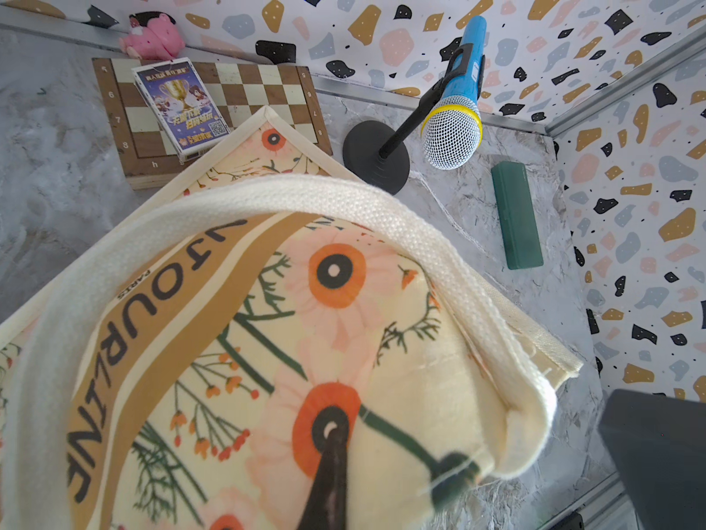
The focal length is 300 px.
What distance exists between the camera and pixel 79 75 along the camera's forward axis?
327mm

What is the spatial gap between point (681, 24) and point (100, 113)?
85.2 centimetres

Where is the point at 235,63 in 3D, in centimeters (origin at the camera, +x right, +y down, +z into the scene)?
(-14.2, -22.7, 36.9)

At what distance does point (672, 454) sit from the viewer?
0.432 feet

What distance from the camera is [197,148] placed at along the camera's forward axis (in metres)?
0.321

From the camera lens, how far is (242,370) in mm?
113

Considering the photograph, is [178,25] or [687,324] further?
[687,324]

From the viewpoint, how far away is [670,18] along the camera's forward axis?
19.02 inches

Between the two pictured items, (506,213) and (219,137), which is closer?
(219,137)

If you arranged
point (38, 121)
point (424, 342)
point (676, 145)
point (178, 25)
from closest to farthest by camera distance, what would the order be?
1. point (424, 342)
2. point (38, 121)
3. point (178, 25)
4. point (676, 145)

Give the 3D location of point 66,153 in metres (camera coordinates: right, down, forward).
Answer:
(-0.293, -0.107, 0.310)

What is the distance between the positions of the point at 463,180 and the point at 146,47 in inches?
19.41

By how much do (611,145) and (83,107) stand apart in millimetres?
906

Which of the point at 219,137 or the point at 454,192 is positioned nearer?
the point at 219,137

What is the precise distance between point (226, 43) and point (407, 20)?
24.4cm

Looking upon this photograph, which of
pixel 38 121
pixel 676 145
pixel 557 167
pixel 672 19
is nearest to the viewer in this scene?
pixel 38 121

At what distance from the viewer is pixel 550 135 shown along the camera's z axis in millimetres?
729

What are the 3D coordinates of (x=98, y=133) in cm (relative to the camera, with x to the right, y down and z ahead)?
(-27.3, -13.1, 32.5)

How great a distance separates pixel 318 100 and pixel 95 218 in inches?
12.43

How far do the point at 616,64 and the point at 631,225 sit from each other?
0.294m

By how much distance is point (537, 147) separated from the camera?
0.682m

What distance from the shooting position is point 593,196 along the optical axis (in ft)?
2.225

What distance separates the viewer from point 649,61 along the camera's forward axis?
0.567 meters
